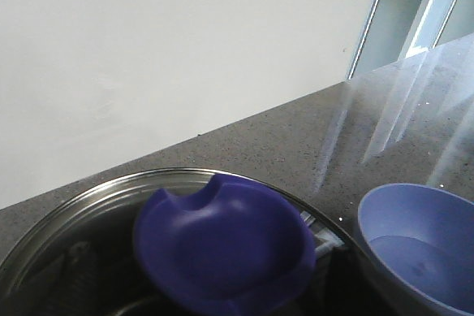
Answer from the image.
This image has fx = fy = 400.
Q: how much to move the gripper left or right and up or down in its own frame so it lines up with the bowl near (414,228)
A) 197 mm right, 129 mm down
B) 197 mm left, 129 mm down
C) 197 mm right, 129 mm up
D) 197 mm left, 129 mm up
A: A) 197 mm right, 129 mm down
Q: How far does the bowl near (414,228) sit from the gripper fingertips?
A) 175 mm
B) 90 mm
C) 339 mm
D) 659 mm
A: C) 339 mm
